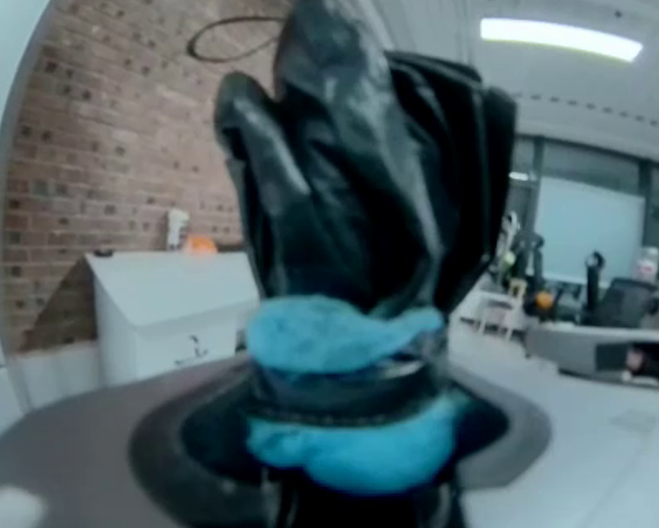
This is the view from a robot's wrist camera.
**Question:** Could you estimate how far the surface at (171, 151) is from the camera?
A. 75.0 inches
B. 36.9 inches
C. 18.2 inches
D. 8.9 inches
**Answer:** B.

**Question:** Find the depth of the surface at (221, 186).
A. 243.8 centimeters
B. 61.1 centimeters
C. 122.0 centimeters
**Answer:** C.

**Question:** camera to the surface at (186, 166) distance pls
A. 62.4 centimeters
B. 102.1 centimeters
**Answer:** B.

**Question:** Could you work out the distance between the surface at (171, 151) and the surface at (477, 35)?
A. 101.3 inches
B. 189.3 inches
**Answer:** A.

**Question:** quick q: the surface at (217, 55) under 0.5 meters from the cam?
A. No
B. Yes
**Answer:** A.

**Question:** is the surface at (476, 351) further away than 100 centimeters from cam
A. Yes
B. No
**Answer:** A.

